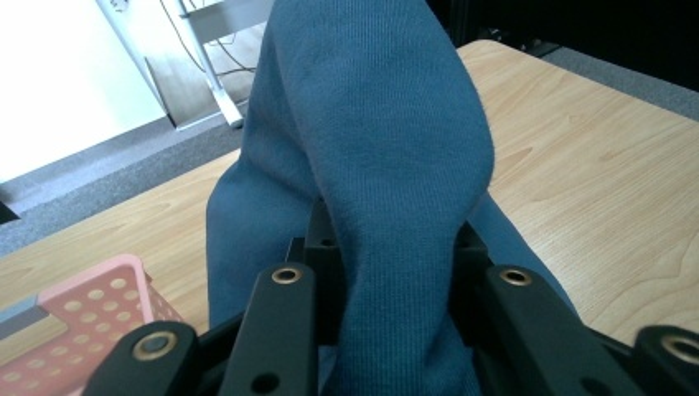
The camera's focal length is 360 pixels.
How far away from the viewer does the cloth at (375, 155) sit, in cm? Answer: Around 7.9 centimetres.
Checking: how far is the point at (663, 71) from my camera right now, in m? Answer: Close to 1.014 metres.
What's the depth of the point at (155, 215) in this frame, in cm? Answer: It's 38.8 centimetres away.
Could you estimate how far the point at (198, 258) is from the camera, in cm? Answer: The depth is 34.0 centimetres.
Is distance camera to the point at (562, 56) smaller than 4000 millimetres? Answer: yes
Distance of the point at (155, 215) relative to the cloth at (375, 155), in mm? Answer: They're about 378 millimetres apart.
